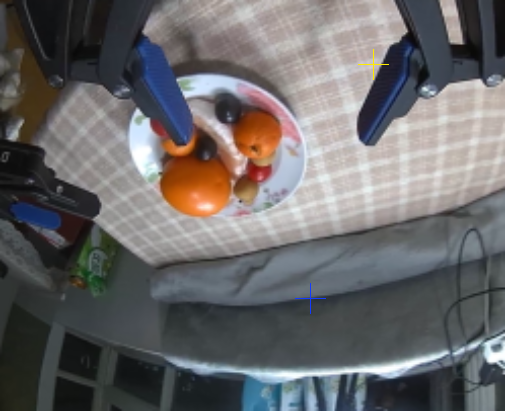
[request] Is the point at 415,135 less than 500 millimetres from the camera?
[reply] Yes
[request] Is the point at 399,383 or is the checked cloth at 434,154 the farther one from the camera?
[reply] The point at 399,383
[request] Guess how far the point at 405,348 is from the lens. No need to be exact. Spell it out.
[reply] Two hundred sixty-one millimetres
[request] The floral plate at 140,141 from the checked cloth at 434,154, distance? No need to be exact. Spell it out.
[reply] Three hundred twenty-two millimetres
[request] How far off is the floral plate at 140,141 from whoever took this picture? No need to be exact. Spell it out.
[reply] Two hundred thirty-seven millimetres
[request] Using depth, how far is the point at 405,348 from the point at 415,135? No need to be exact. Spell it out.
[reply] Two hundred eighty millimetres
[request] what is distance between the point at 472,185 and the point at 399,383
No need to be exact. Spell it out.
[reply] Nine hundred sixty-four millimetres
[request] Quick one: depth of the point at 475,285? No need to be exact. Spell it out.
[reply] Two hundred fifty-two millimetres
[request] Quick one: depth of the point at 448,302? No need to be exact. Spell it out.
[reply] Two hundred sixty-four millimetres
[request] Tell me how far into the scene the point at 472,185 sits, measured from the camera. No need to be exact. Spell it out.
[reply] Two hundred forty-eight millimetres
